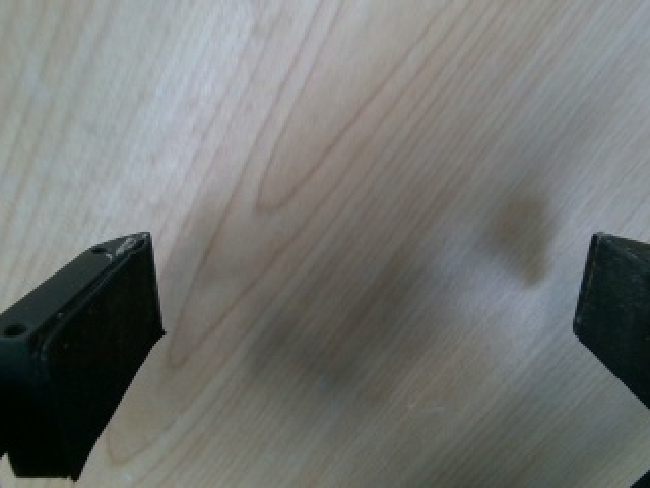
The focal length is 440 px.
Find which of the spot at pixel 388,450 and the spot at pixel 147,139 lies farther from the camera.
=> spot at pixel 388,450
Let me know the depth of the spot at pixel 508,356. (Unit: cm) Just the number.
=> 11.4
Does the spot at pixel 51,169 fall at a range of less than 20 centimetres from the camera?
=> yes
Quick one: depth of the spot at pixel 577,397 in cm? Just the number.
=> 11.7
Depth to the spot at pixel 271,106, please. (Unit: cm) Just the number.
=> 9.8
